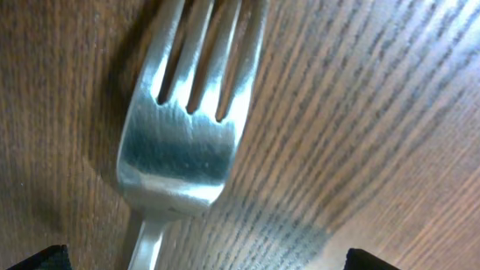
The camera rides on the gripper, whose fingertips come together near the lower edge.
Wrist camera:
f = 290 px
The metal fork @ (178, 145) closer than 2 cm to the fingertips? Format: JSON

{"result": false}

